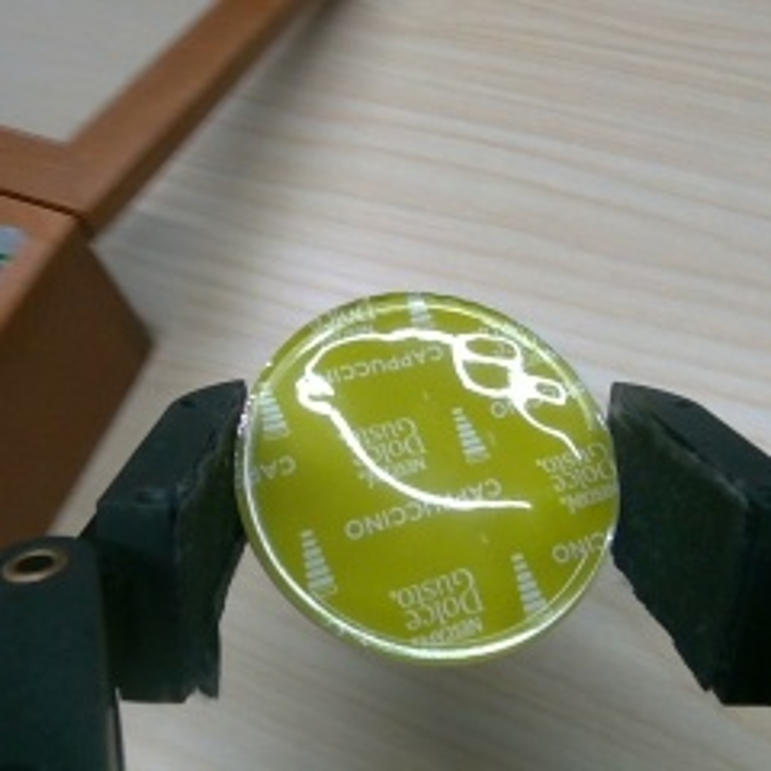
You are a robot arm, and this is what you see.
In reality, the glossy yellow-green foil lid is 2 inches wide.
